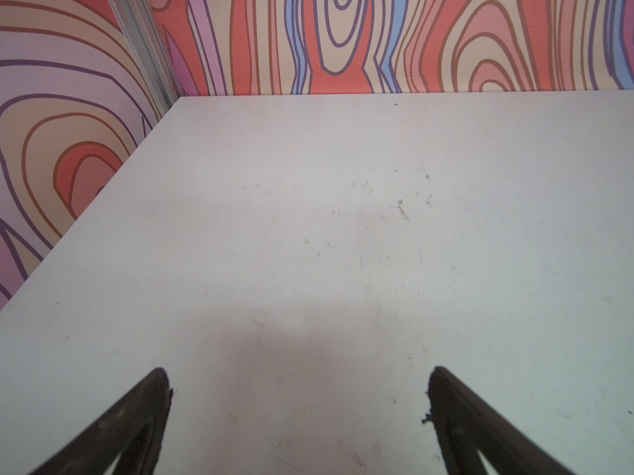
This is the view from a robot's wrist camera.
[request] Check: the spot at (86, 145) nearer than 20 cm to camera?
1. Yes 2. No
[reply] 2
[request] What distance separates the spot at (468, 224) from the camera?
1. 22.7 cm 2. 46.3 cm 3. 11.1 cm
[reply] 1
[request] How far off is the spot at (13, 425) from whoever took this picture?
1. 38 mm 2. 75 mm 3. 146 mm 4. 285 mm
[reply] 3
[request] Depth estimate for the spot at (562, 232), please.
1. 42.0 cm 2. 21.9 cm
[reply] 2
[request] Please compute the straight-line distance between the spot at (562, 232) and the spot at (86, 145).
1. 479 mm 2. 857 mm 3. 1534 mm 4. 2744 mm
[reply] 1
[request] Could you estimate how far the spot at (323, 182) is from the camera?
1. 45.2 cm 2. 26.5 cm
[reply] 2
